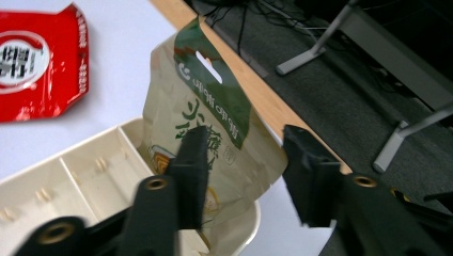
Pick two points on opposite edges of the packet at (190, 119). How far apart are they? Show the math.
Real size ≈ 12.2 cm
Edge pixels: (151, 59), (248, 207)
Size in pixels = √((248 − 151)² + (207 − 59)²) = 177 px
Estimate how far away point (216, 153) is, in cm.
14.1
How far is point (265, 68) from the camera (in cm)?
140.2
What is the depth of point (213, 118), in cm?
13.9
